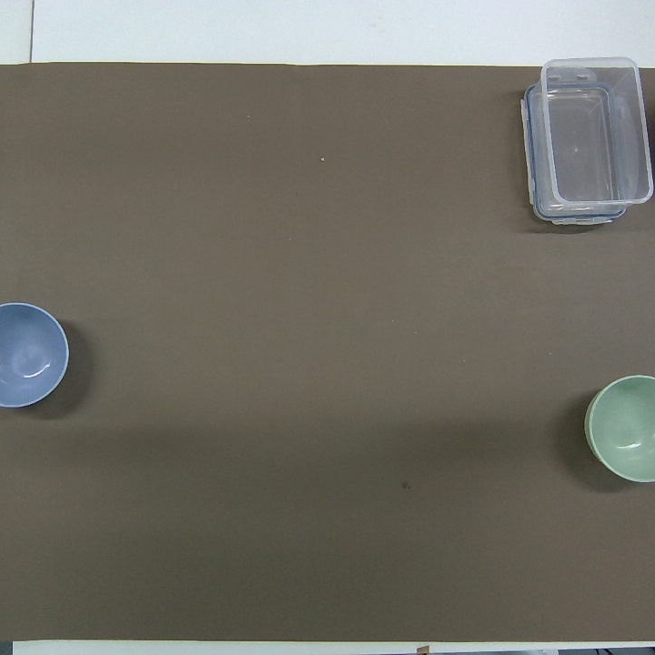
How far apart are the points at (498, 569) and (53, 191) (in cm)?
79.8
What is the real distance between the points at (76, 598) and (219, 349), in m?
0.37
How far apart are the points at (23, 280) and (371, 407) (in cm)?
51.0
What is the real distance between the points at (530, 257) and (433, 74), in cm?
29.9
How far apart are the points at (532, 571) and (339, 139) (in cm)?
64.3
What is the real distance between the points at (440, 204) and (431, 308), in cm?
15.1
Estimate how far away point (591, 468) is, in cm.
83.3
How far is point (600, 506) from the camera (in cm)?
83.7
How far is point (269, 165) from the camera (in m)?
0.89
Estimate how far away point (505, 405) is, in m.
0.85
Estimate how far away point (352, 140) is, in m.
0.89
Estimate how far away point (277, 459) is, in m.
0.84
